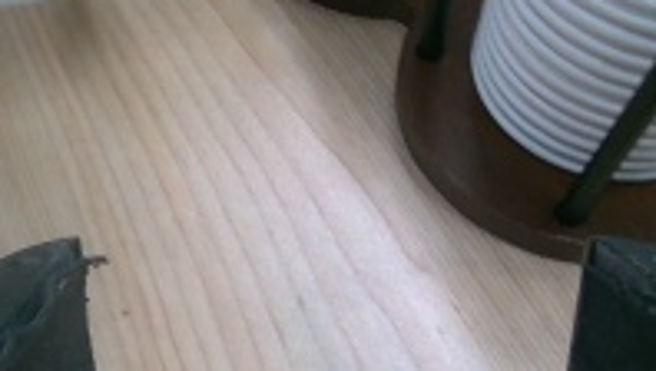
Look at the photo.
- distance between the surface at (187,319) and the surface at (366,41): 10.8 cm
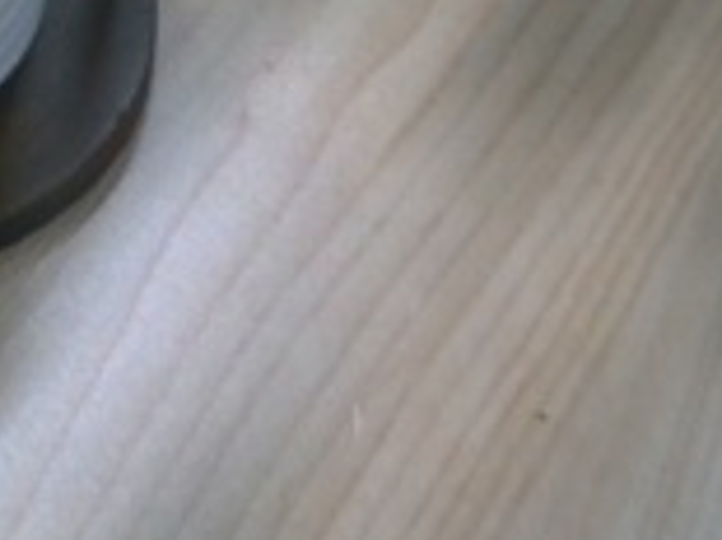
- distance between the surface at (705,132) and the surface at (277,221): 9.6 cm
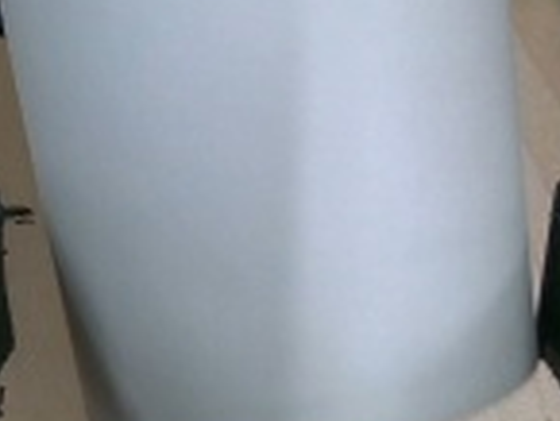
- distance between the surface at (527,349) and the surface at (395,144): 2.8 cm
